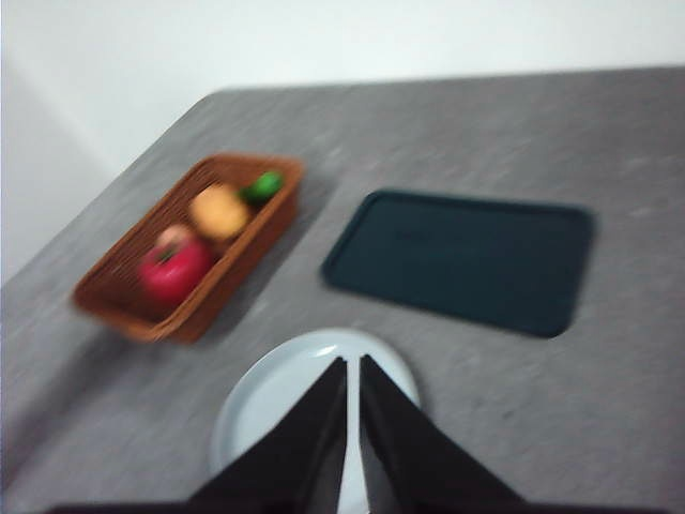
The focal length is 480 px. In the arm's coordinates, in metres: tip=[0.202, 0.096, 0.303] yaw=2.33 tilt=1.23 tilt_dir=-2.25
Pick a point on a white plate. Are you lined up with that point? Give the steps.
White plate: at (267, 392)
Spot straight below the gripper: below the image
Gap right in the image ~ -0.181 m
Gap up in the image ~ 0.186 m
Image right, in the arm's axes = (cos(yaw), sin(yaw)) = (cos(2.33), sin(2.33)) = (-0.688, 0.725)
Image up, in the arm's axes = (-sin(yaw), cos(yaw)) = (-0.725, -0.688)
Move = gap right * image right + gap up * image up = -0.181 * (-0.688, 0.725) + 0.186 * (-0.725, -0.688) = (-0.010, -0.259) m
Goal = tip + move = (0.202, 0.096) + (-0.010, -0.259) = (0.192, -0.163) m
Distance to move = sqrt((-0.010)**2 + (-0.259)**2) = 0.259 m
Lined up (within 0.02 m)? 0.259 >= 0.02, so no
